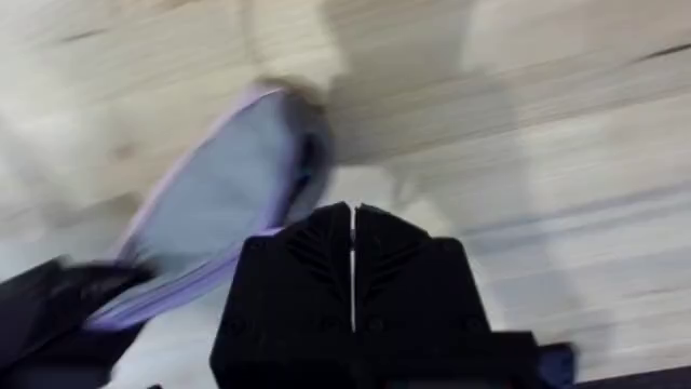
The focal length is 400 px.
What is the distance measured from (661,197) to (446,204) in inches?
6.81

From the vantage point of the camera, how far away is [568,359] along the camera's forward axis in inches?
15.65

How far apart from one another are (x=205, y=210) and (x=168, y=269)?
0.053 meters

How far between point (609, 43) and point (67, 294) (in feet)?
1.286

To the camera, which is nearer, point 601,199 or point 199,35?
point 199,35

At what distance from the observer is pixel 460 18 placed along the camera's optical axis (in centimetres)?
25.9

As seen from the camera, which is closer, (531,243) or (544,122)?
(544,122)

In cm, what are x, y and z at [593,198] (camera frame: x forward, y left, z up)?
(32.1, -19.8, -0.8)

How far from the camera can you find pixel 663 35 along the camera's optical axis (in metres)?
0.261

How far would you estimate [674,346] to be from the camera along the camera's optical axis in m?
0.401

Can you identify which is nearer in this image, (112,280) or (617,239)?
(112,280)

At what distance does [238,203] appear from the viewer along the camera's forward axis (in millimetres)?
244

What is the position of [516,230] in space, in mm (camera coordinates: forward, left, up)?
(337, -142, -36)

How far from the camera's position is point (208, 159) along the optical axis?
0.845 ft

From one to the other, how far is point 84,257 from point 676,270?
0.534 meters

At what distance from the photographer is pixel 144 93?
0.941ft

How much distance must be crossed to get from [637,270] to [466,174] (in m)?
0.192

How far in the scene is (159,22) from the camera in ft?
0.864

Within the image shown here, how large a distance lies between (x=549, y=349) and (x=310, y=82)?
35.1 cm

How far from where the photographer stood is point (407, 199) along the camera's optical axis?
325mm

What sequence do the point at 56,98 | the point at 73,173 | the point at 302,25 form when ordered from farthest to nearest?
1. the point at 73,173
2. the point at 56,98
3. the point at 302,25

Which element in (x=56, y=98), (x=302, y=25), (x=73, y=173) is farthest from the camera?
(x=73, y=173)

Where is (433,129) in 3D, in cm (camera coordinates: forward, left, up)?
(29.5, -6.2, 4.4)
